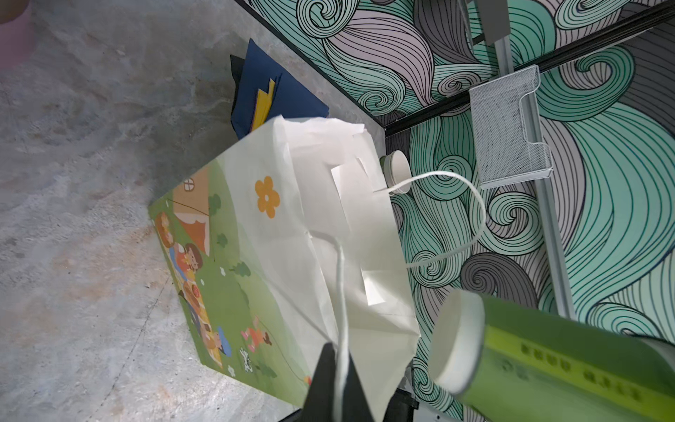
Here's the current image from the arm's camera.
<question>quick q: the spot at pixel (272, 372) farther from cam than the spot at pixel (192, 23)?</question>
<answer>No</answer>
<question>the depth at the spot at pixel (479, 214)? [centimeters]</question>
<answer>71.8 centimetres</answer>
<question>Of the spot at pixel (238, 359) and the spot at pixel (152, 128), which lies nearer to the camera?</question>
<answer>The spot at pixel (238, 359)</answer>
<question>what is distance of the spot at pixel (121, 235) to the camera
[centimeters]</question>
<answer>27.9 centimetres</answer>
